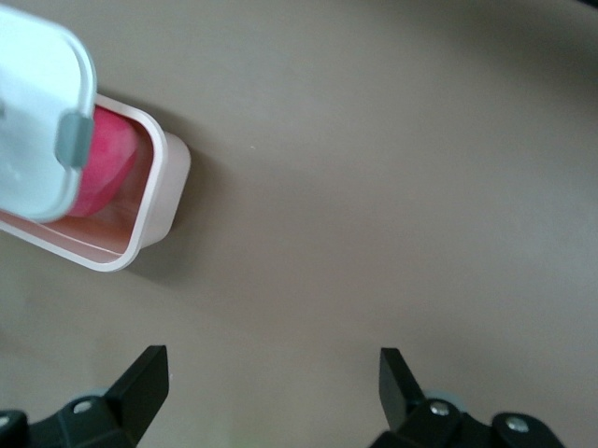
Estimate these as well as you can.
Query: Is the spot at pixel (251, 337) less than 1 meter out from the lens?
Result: yes
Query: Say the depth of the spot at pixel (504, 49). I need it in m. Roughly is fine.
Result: 0.53 meters
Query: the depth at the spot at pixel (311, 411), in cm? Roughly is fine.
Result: 64 centimeters
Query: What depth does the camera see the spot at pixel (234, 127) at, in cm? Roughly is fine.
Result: 61 centimeters
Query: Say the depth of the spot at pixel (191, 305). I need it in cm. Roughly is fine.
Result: 65 centimeters
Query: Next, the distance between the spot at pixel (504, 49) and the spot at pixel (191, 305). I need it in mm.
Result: 658 millimeters
